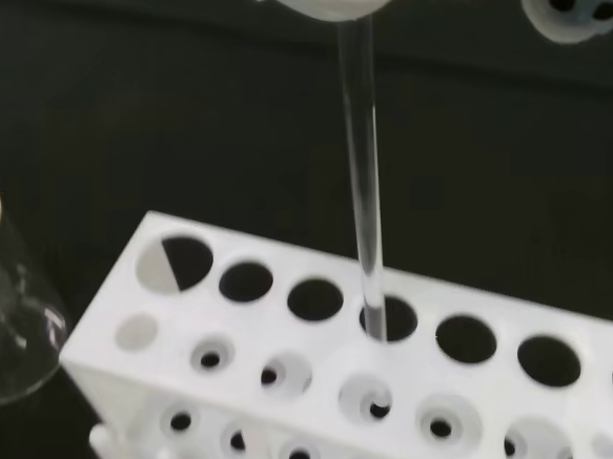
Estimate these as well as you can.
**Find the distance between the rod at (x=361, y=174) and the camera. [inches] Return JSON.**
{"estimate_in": 7.4}

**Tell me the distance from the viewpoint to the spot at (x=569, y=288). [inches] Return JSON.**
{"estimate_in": 13.4}

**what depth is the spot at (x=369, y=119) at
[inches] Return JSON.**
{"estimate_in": 6.9}

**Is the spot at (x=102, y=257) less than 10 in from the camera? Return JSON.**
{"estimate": false}

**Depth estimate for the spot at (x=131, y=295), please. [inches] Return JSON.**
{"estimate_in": 9.8}

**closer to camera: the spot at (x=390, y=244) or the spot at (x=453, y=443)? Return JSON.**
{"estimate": "spot at (x=453, y=443)"}

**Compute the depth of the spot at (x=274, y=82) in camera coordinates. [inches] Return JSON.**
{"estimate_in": 18.0}

